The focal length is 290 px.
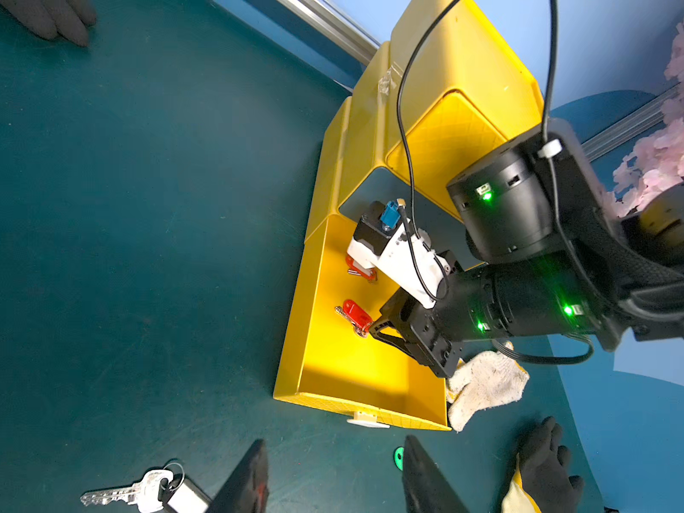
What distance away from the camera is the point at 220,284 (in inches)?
10.83

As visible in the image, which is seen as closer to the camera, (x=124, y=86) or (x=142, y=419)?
(x=142, y=419)

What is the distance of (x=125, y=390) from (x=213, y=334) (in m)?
0.072

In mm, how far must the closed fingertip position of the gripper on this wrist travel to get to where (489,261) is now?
137

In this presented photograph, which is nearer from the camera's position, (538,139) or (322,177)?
(538,139)

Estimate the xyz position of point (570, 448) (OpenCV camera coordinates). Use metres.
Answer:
(0.421, 0.330, 0.517)

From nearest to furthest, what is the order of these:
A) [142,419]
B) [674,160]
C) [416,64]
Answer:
[142,419], [416,64], [674,160]

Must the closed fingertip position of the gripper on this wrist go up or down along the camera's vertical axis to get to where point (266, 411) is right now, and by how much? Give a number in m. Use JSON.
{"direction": "down", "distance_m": 0.078}

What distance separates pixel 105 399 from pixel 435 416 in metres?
0.302

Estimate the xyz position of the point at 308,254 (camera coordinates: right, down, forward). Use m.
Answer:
(-0.038, -0.001, 0.320)

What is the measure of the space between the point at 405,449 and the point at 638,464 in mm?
750

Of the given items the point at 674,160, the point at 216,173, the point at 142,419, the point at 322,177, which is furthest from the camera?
the point at 674,160

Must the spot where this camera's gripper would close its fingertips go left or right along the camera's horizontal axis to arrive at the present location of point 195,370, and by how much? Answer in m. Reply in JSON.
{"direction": "left", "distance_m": 0.123}

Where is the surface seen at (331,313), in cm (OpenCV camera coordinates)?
(-1.2, 6.3, 33.1)

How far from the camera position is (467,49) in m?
0.227

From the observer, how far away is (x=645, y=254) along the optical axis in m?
0.149

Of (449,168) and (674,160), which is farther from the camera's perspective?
(674,160)

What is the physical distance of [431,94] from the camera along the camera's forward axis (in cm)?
21.0

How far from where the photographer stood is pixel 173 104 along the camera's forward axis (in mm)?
319

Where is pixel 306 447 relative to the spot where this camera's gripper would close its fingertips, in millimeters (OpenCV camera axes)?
(-32, 114, 171)

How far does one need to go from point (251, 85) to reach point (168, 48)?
3.79 inches

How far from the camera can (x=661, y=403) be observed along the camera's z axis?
1.708 feet

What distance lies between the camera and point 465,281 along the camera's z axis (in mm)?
219

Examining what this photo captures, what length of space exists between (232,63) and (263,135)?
0.347ft

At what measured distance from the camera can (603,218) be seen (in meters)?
0.143

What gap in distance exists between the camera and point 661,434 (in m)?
0.513

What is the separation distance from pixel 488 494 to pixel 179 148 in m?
0.541
